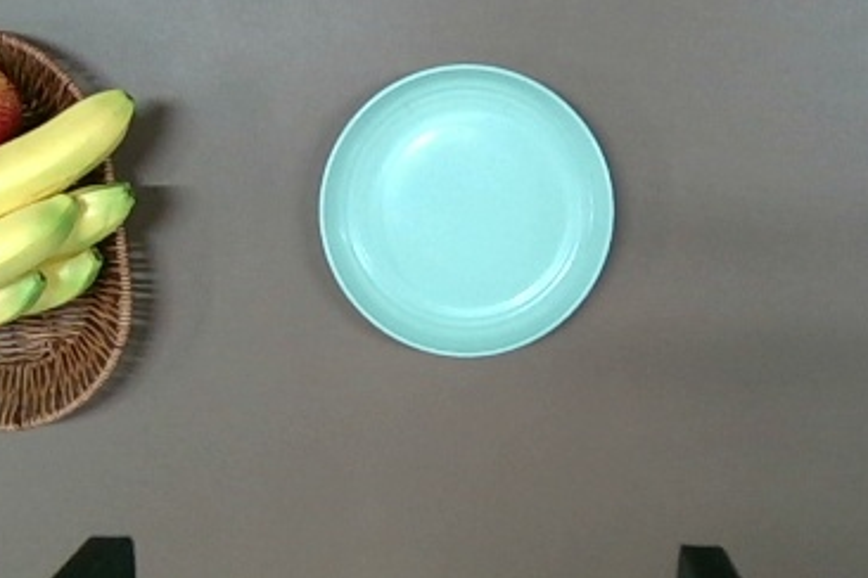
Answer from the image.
Prompt: At which pixel can you see a pale mint-green plate, and how far away, in centimeters? Return JSON.
Response: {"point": [463, 212], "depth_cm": 64.1}

Prompt: Point to a brown wicker basket, then give the depth in centimeters. Return JSON.
Response: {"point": [10, 375], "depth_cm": 65.7}

